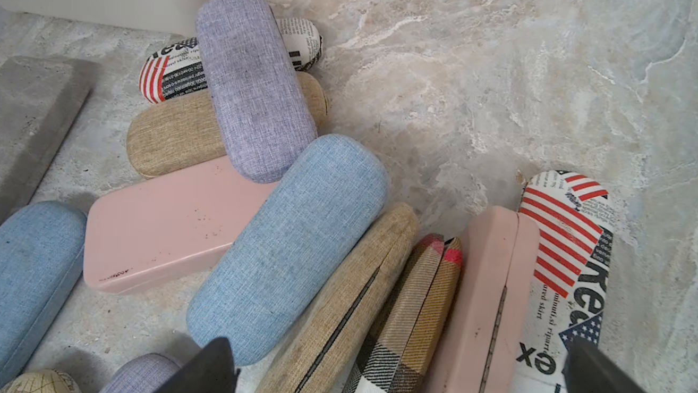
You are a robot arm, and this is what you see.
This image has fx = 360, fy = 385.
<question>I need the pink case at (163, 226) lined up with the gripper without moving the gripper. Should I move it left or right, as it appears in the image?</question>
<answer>right</answer>
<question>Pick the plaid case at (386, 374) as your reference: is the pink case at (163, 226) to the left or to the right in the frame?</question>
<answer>left</answer>
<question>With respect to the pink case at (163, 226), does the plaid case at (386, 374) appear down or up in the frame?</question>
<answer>down</answer>
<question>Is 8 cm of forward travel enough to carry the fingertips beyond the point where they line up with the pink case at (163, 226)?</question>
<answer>Nope.</answer>
